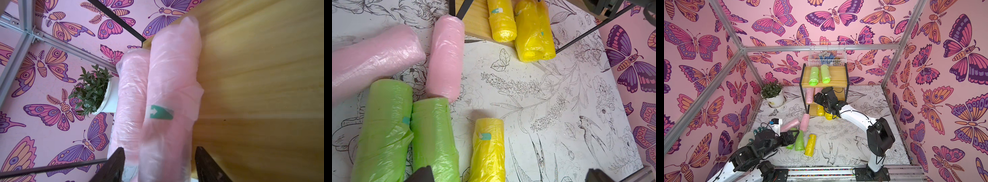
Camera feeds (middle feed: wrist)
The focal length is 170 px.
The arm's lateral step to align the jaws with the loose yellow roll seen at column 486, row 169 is 0.036 m to the left.
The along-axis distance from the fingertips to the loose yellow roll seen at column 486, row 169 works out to 0.107 m.
